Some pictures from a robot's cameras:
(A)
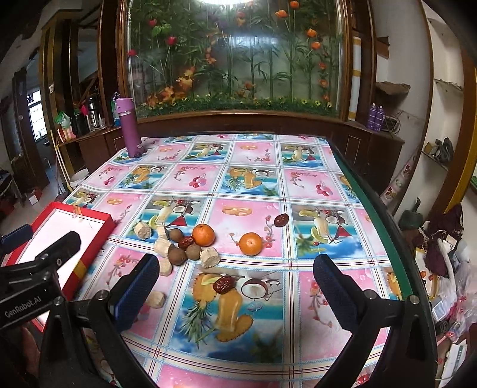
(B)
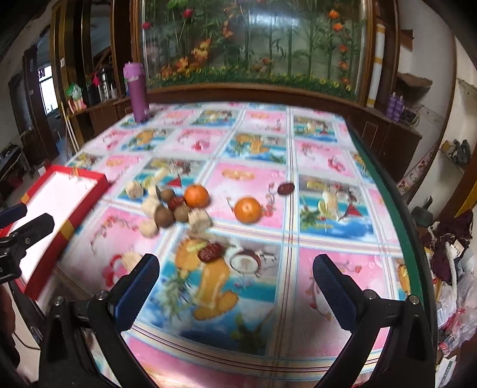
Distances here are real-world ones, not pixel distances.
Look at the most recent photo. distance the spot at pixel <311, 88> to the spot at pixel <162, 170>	49.5 inches
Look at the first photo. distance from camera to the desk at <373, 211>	12.6 inches
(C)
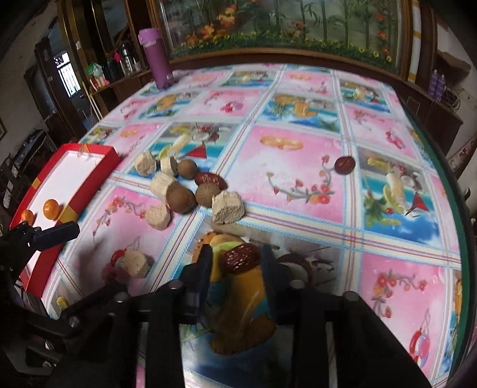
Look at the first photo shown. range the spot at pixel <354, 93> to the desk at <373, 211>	54.7 inches
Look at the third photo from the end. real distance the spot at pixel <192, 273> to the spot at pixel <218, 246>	2.3 inches
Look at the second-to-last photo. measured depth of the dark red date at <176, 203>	9.0 inches
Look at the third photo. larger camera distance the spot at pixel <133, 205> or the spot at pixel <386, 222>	the spot at pixel <133, 205>
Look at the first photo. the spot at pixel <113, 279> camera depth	8.3 inches
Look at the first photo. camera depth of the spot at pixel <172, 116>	48.4 inches
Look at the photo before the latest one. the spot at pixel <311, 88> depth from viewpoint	41.4 inches
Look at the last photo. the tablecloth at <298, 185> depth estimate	6.8 inches
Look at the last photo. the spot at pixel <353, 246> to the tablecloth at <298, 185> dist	3.1 inches
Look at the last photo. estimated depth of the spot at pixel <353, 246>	5.0 inches
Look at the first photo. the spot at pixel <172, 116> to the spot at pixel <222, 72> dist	19.9 inches
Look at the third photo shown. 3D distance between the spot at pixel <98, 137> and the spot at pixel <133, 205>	12.1 inches
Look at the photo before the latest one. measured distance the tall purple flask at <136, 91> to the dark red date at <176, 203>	19.6 inches
